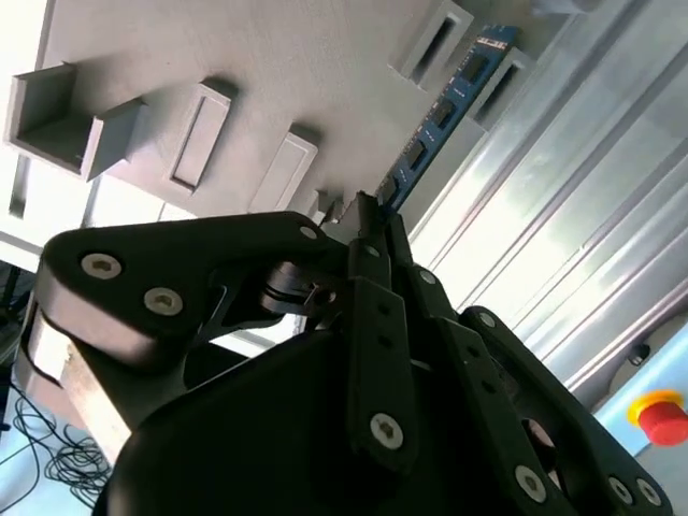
Which is farther away in this picture, the spot at <571, 467> or the spot at <175, 405>?
the spot at <571, 467>

Is the spot at <569, 304> nearer the camera than the spot at <90, 117> is?
No.

Using depth, how far is the spot at <608, 390> from the spot at <571, 467>?
Best guess: 29.1 centimeters.

Could you tell me how far apart the spot at <175, 405> and the spot at <354, 366> really are?
3.0 centimeters or so.

What's the depth to the spot at <608, 390>?
Roughly 32.8 centimeters.

Compare the depth of the spot at <354, 366> and the spot at <354, 69>; which is closer to the camera?
The spot at <354, 366> sits closer.

In three-dimensional space, how far apart are the spot at <354, 69> and the spot at <569, 304>?
It comes to 21.0 centimeters.

